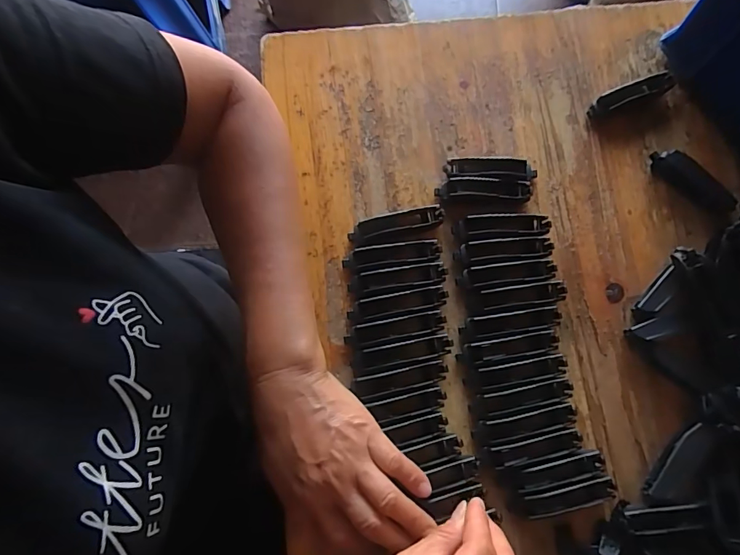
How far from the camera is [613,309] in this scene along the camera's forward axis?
1.079ft

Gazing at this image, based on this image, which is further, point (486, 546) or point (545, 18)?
point (545, 18)

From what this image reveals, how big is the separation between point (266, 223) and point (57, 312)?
0.428 ft

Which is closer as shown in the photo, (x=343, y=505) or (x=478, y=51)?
(x=343, y=505)

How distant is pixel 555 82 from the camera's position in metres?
0.369

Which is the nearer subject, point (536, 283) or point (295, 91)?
point (536, 283)

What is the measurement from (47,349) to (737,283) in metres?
0.427

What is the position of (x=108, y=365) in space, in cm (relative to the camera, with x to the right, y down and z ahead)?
(-12.9, 4.4, 23.4)

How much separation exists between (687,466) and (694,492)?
1.7 centimetres

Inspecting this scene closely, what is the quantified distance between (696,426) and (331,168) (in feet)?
1.118

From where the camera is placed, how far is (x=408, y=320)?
1.068 feet

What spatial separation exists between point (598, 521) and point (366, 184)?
1.017 feet

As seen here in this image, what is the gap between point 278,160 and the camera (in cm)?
31.7

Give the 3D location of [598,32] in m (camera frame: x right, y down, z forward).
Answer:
(0.204, -0.219, 0.369)

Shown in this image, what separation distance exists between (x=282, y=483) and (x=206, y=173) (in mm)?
215

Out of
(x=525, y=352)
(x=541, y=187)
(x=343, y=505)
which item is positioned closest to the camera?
(x=343, y=505)

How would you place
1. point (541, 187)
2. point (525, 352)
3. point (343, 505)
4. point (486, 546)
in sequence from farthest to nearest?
point (541, 187)
point (525, 352)
point (343, 505)
point (486, 546)

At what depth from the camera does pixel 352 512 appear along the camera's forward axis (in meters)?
0.281

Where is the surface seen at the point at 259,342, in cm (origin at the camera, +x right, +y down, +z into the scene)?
(-7.2, 4.3, 30.2)

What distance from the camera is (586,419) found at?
0.316 m

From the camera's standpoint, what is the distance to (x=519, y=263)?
1.071 feet

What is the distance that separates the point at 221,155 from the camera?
0.313m

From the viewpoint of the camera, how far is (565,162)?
13.87 inches
